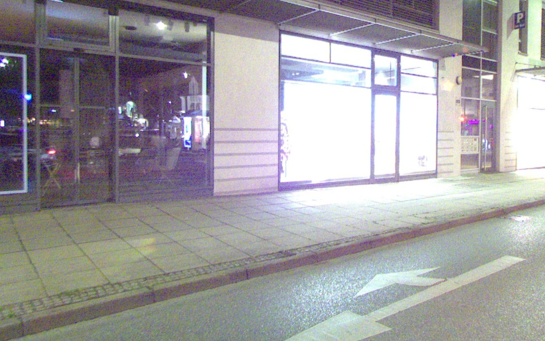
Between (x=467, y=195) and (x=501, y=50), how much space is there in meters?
8.33

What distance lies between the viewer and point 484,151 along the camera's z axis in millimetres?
14818

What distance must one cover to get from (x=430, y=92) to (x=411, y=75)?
2193 millimetres

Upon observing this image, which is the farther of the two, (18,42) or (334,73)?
(334,73)

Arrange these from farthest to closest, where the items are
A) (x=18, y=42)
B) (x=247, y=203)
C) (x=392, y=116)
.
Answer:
(x=392, y=116)
(x=247, y=203)
(x=18, y=42)

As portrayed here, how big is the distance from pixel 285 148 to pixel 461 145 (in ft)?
22.6

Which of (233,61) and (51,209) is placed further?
(233,61)

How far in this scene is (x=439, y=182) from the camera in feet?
38.5

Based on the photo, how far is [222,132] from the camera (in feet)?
29.1

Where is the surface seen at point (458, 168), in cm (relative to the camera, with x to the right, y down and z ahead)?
(606, -4, 1378)

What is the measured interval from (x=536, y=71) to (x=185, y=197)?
576 inches

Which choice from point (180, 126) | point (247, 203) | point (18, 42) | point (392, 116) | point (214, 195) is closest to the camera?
point (18, 42)

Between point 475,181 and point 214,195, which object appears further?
point 475,181

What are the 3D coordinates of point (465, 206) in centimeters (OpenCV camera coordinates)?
(374, 67, 820)

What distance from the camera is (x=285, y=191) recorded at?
31.3ft

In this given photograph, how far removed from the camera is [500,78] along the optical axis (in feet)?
49.7

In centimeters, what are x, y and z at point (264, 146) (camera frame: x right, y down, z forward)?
(-16, -51, 947)

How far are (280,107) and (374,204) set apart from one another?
2953 millimetres

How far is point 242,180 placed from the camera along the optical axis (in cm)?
920

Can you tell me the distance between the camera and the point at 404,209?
783 cm

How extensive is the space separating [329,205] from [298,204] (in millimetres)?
567

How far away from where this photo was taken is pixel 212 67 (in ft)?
28.2

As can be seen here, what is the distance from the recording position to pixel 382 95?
1264 centimetres
